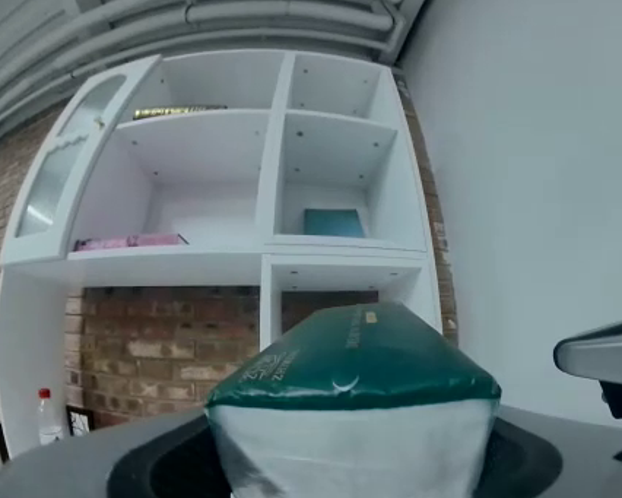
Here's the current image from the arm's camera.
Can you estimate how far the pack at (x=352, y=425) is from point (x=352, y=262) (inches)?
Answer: Somewhere around 11.7in.
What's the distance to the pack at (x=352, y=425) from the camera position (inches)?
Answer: It's roughly 2.2in from the lens.
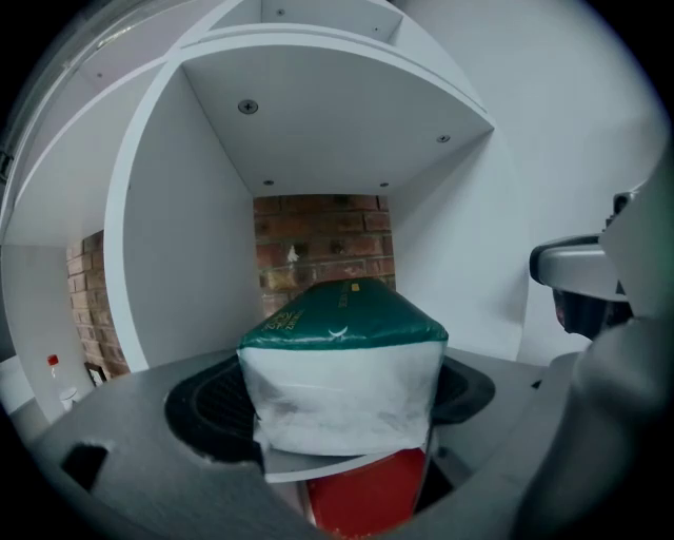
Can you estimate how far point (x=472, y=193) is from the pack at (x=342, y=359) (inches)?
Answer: Somewhere around 8.1in.
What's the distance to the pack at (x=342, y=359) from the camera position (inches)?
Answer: It's roughly 2.3in from the lens.
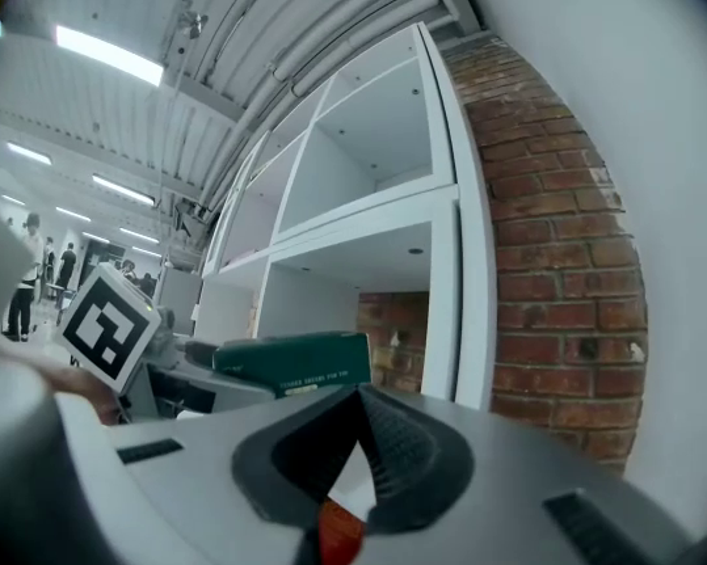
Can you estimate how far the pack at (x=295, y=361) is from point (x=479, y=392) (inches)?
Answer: Somewhere around 6.0in.
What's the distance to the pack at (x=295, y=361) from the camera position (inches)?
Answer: It's roughly 7.0in from the lens.
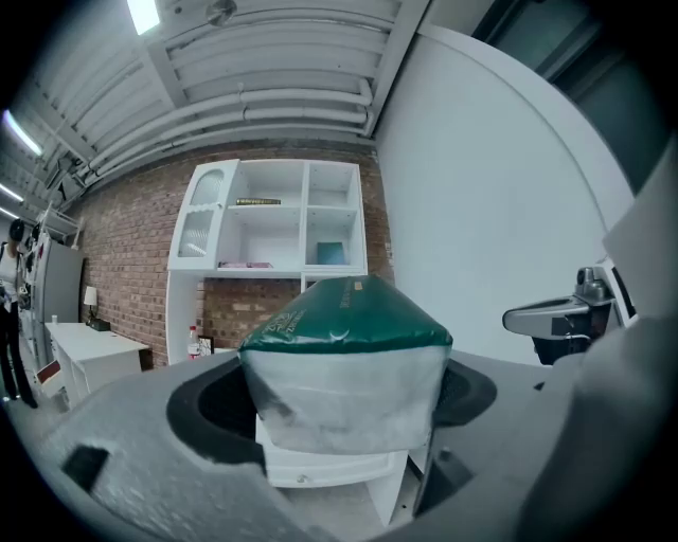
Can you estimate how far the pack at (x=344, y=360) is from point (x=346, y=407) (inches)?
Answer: Somewhere around 1.2in.
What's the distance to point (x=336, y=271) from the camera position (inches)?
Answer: It's roughly 27.8in from the lens.
